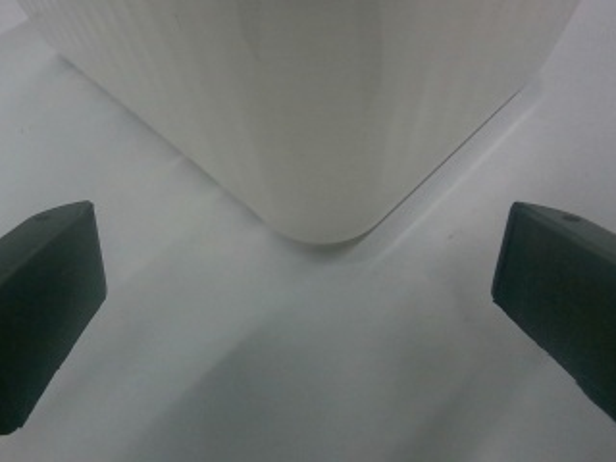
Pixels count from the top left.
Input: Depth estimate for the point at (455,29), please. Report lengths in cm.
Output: Approximately 9.0 centimeters.
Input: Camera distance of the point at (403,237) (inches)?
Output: Approximately 5.4 inches.
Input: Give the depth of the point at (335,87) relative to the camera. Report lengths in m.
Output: Approximately 0.077 meters.
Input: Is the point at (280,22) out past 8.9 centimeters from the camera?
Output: No.
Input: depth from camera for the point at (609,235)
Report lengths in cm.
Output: Approximately 7.5 centimeters.
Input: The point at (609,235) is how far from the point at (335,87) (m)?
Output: Approximately 0.053 meters.
